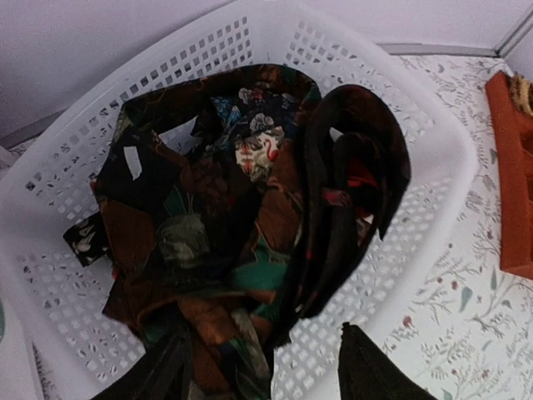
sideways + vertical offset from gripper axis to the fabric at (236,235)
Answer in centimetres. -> left 2.1 cm, down 2.7 cm
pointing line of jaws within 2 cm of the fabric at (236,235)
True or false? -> false
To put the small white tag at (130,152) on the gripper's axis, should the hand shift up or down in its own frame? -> up
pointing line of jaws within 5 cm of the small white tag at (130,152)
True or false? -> false
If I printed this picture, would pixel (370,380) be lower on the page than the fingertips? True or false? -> true
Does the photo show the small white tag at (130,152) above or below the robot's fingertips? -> above
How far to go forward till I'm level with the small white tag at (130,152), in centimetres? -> 12.7 cm
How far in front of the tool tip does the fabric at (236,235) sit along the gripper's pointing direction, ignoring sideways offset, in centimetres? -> 11.0 cm
